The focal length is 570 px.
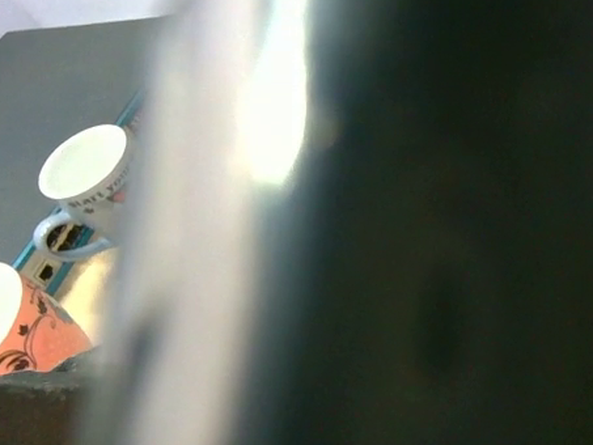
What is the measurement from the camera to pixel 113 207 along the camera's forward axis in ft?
1.431

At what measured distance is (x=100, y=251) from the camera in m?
0.472

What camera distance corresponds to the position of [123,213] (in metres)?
0.446

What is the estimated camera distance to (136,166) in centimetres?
44.7

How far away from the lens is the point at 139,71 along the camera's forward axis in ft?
1.921

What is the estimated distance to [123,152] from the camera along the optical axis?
428 millimetres

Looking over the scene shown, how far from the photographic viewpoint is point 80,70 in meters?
0.630
